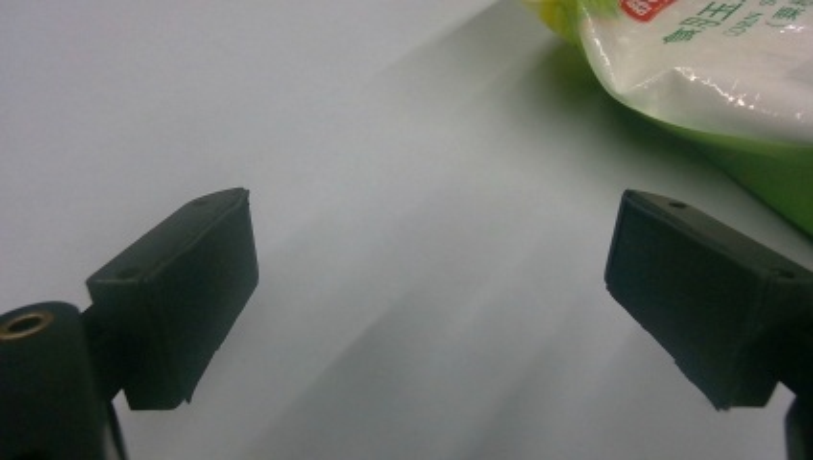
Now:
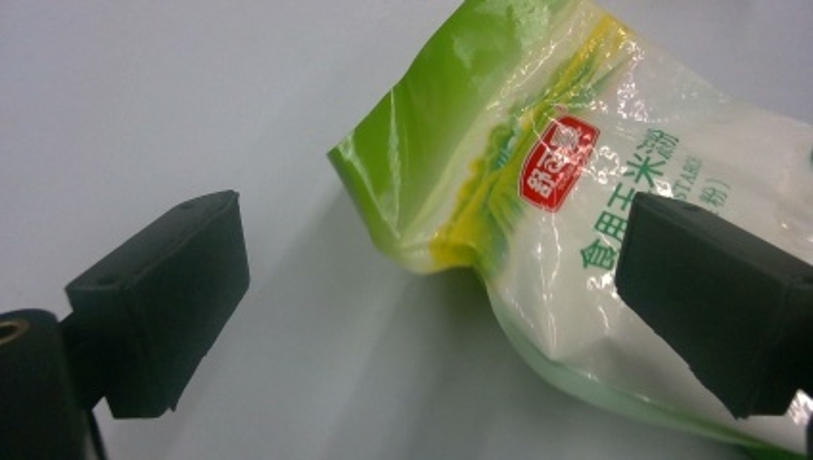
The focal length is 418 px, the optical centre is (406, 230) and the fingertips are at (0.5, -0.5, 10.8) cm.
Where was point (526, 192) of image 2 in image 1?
[624, 8]
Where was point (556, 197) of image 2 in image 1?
[650, 14]
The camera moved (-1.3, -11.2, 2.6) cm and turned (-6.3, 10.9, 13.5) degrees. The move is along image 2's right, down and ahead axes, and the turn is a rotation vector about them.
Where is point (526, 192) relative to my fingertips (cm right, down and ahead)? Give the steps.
Match in image 1: (624, 8)
Lens distortion: small
With the camera's turn undone = (624, 8) rotated by (6.3, -10.9, -13.5) degrees = (482, -74)
Parallax in y = -74 - 192 = -266 px
Pixels from centre = -74 - 230 = -304 px
Depth = (focal length · move down - pixels from centre · move ahead) / parallax = (418 · (-11.2) - (-304) · 2.6) / (-266) = (-4681.6 - (-790.4)) / (-266) = -3891.2 / (-266) = 14.6 cm
Right of the camera = (x - centre x) · depth / focal length = (526 - 406) · 14.6 / 418 = 4.2 cm
Down from the camera = (y - centre y) · depth / focal length = (192 - 230) · 14.6 / 418 = -1.3 cm
Offset = (right, down, depth) - fingertips = (4.2, -1.3, 14.6) - (0.5, -0.5, 10.8) = (3.7, -0.8, 3.8) cm
If I closed now, would that point be between the fingertips? no
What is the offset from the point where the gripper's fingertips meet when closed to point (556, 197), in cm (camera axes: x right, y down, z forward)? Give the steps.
Match in image 1: (650, 14)
Lens distortion: small
With the camera's turn undone = (650, 14) rotated by (6.3, -10.9, -13.5) degrees = (507, -71)
Parallax in y = -71 - 197 = -268 px
Pixels from centre = -71 - 230 = -301 px
Depth = (focal length · move down - pixels from centre · move ahead) / parallax = (418 · (-11.2) - (-301) · 2.6) / (-268) = (-4681.6 - (-782.6)) / (-268) = -3899 / (-268) = 14.5 cm
Right of the camera = (x - centre x) · depth / focal length = (556 - 406) · 14.5 / 418 = 5.2 cm
Down from the camera = (y - centre y) · depth / focal length = (197 - 230) · 14.5 / 418 = -1.1 cm
Offset = (right, down, depth) - fingertips = (5.2, -1.1, 14.5) - (0.5, -0.5, 10.8) = (4.7, -0.6, 3.7) cm
If I closed now, would that point be between the fingertips? no
